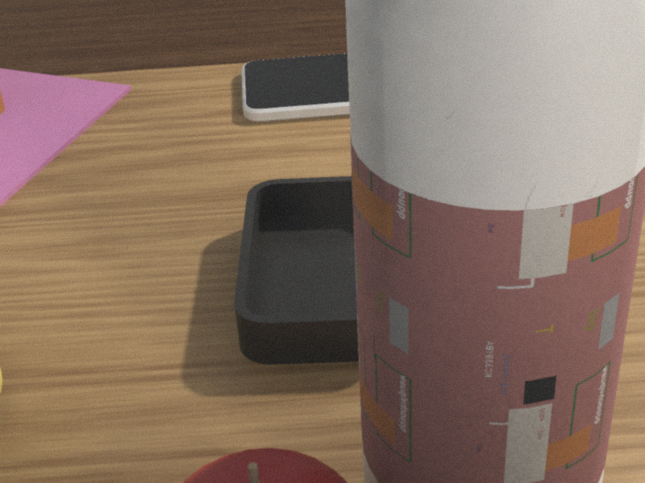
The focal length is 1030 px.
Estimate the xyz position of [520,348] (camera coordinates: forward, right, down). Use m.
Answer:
(0.256, 0.049, 0.026)

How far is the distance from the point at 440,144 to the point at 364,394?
102 mm

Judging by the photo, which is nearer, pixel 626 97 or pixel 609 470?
pixel 626 97

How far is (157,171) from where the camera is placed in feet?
1.805

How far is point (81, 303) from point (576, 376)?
258 millimetres

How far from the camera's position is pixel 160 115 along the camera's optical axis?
60.3 centimetres

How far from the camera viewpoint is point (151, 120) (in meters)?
0.599

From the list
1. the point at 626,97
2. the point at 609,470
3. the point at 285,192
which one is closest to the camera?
the point at 626,97

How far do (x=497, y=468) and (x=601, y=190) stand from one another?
0.287ft

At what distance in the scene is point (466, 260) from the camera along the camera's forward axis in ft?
0.797

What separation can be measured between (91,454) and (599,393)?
19.5 cm

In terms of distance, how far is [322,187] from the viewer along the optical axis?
0.493 meters

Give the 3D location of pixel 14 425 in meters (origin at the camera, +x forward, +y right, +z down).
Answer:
(0.398, -0.119, 0.071)

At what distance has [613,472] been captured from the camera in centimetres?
36.4

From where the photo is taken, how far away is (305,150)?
1.840 feet

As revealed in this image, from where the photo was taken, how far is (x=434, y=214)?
240 millimetres

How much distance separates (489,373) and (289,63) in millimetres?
403

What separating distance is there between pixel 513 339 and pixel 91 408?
20.7cm

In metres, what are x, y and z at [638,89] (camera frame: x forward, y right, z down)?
(0.226, 0.069, -0.033)

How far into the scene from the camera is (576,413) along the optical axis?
27.6 centimetres

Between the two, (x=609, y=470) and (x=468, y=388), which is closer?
(x=468, y=388)

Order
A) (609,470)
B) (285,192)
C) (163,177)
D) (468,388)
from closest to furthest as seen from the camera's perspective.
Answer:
1. (468,388)
2. (609,470)
3. (285,192)
4. (163,177)

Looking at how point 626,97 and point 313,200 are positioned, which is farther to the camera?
point 313,200
